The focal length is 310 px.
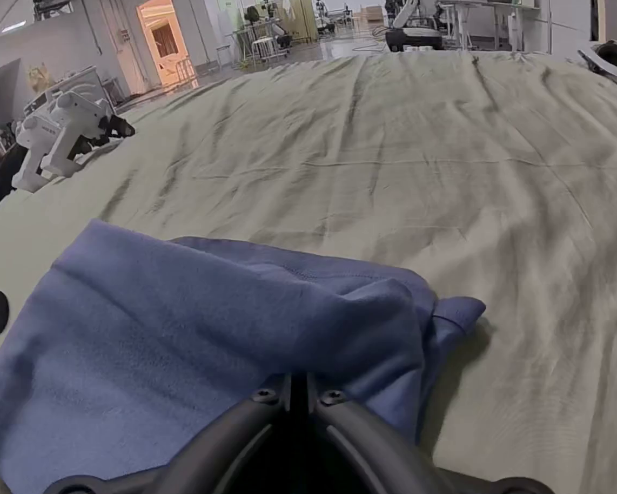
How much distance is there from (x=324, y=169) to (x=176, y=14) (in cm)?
756.2

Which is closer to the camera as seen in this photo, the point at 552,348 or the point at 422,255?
the point at 552,348

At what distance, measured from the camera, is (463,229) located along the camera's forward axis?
18.2cm

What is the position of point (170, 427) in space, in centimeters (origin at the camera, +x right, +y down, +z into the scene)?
(-5.8, 7.6, 10.7)

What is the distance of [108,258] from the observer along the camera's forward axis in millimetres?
141

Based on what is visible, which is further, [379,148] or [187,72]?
[187,72]

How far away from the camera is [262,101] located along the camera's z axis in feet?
1.72

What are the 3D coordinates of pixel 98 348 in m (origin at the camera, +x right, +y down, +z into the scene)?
(-0.106, 0.051, 0.126)

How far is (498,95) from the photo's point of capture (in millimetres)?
372

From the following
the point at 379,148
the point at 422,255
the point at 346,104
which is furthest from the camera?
the point at 346,104

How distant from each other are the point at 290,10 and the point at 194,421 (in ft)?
23.69

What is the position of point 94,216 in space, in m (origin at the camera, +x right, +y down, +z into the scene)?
(-0.253, -0.037, 0.307)

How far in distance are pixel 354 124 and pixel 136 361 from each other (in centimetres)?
32.2

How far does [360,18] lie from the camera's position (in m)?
5.13

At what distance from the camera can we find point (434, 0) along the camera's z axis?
2.88m

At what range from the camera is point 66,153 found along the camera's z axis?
0.52 m

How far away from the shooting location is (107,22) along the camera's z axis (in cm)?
462.6

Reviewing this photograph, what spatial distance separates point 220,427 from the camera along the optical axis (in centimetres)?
6.9

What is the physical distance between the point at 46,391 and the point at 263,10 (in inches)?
279.03

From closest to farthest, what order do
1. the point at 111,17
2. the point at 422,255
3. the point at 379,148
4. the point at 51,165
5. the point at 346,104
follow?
the point at 422,255 < the point at 379,148 < the point at 346,104 < the point at 51,165 < the point at 111,17

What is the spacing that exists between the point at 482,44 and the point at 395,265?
5.04 metres

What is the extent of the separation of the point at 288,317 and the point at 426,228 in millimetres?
122

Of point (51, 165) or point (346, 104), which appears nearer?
point (346, 104)
